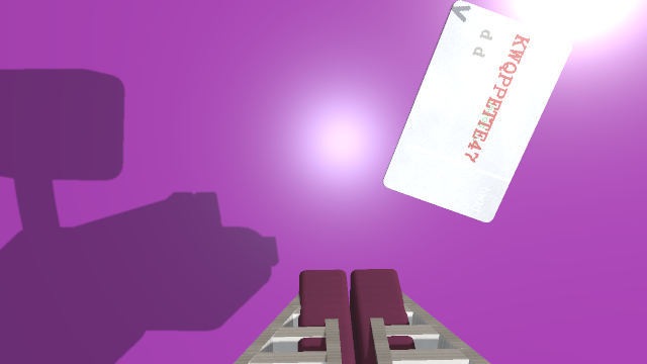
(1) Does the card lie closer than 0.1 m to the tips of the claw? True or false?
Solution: False.
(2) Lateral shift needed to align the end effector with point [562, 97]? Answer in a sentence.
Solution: The side offset from the fingertips to point [562, 97] works out to 0.103 m right.
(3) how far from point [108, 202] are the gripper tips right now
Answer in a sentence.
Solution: Point [108, 202] sits 0.176 m from the gripper's fingertips.
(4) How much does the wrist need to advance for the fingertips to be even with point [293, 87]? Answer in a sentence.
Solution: Moving straight along its axis, the tool tip reaches the level of point [293, 87] after 0.141 m.
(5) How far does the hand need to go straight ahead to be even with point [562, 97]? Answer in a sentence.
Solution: The forward offset of point [562, 97] from the gripper's fingertips along the gripper's pointing direction is 0.133 m.
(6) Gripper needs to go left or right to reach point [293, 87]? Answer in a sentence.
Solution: Relative to the gripper, point [293, 87] is on the left.
